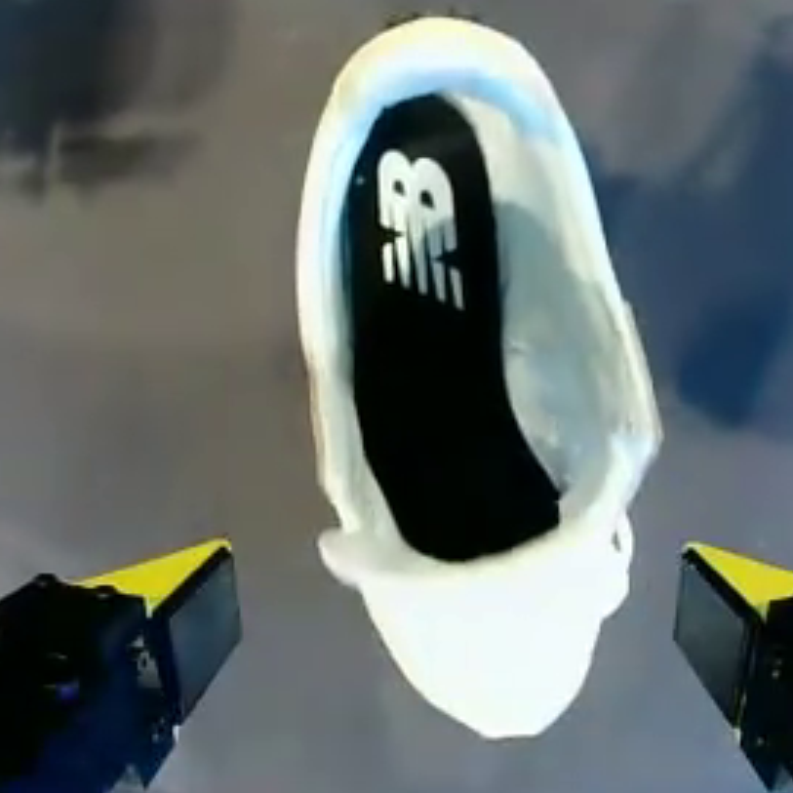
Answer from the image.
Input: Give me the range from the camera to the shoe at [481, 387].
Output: Roughly 22.7 centimeters from the viewpoint.
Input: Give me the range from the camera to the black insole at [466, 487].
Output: Roughly 23.2 centimeters from the viewpoint.
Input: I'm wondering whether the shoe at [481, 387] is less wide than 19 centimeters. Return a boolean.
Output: True
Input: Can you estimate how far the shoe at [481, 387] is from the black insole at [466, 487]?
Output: That's roughly 4.0 centimeters.
